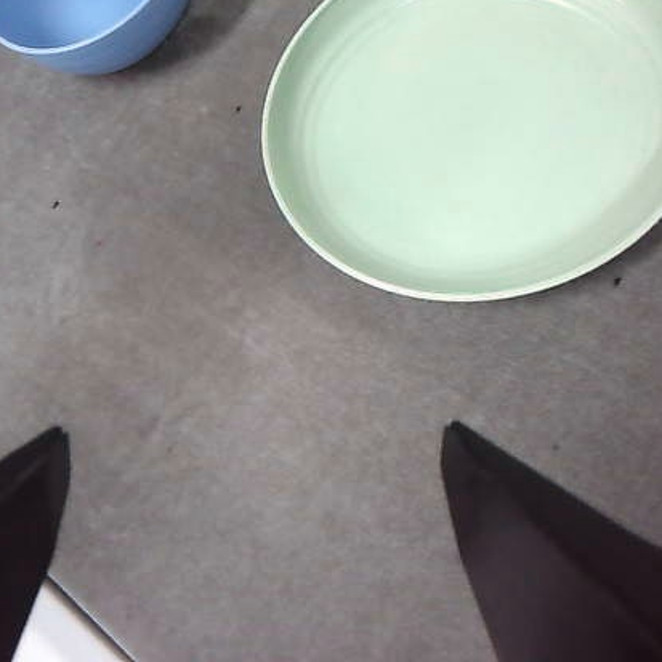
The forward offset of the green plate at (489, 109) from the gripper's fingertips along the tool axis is 0.262 metres.
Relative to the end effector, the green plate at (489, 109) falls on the right.
